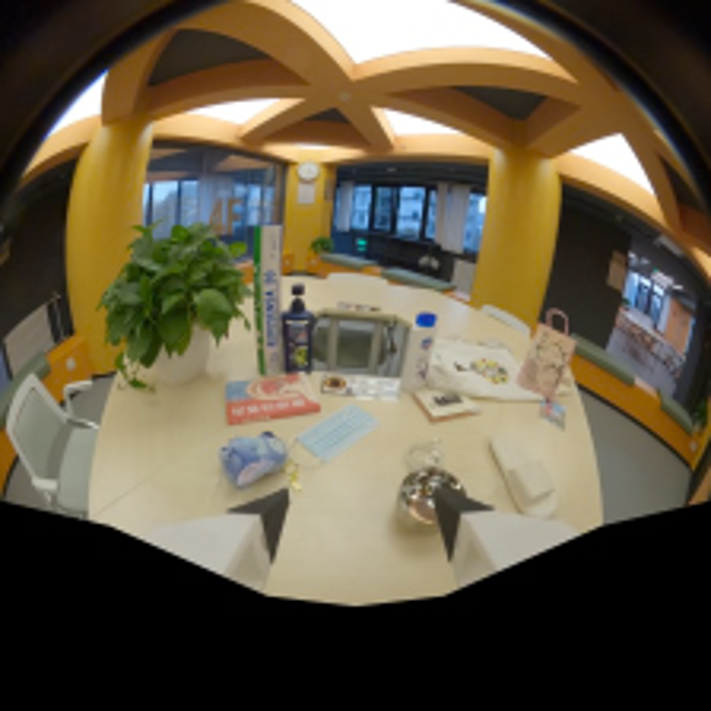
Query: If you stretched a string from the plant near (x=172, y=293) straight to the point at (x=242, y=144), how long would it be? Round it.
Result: 3.7 meters
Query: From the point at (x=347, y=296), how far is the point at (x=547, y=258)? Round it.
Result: 2.3 meters
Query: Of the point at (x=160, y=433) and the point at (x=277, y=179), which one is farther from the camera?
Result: the point at (x=277, y=179)
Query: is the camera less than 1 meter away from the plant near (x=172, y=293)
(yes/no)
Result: yes
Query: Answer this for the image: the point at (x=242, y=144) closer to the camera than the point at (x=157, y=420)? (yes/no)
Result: no
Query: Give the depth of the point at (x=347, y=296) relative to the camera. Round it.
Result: 1.4 meters
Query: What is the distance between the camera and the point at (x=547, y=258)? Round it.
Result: 2.2 meters
